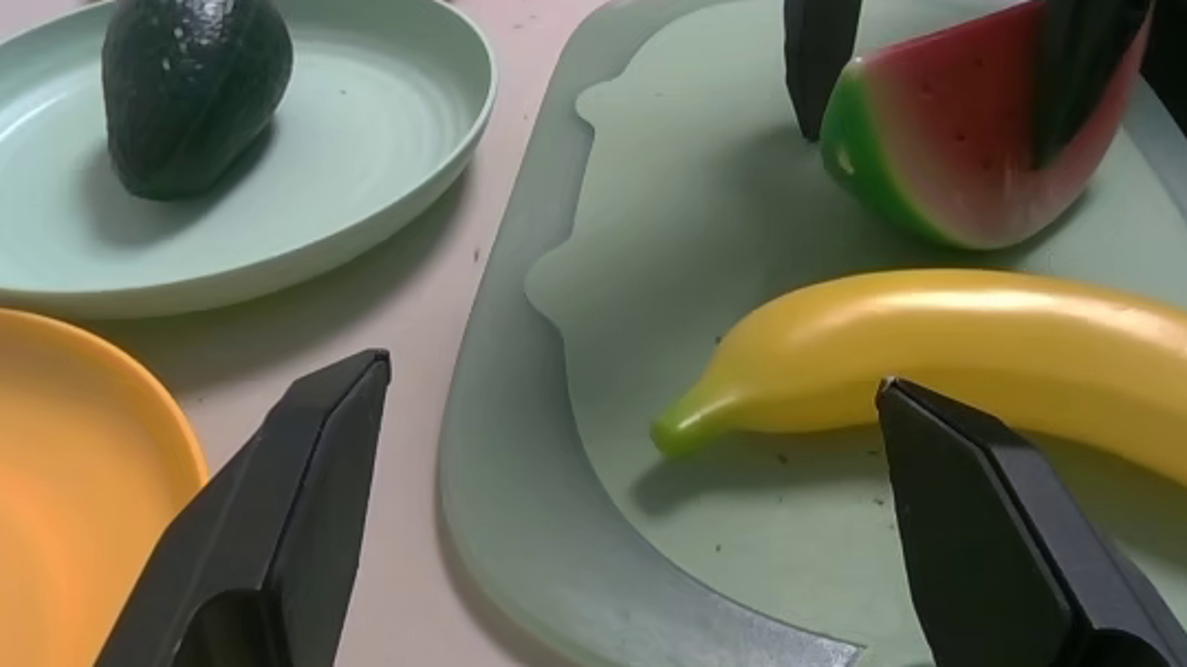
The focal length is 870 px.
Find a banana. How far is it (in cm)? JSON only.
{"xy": [1144, 379], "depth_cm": 17.9}
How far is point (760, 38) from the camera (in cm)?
35.2
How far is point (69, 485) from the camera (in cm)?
20.1
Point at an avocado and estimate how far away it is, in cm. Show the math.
Location: (199, 58)
Edge pixels: (102, 77), (289, 77)
Size in the image = 289 − 102 = 187 px
True size ≈ 5.7 cm
Depth = focal length × true size ÷ size in the image = 870 × 5.7 ÷ 187 = 26.5 cm
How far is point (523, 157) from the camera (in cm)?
29.8
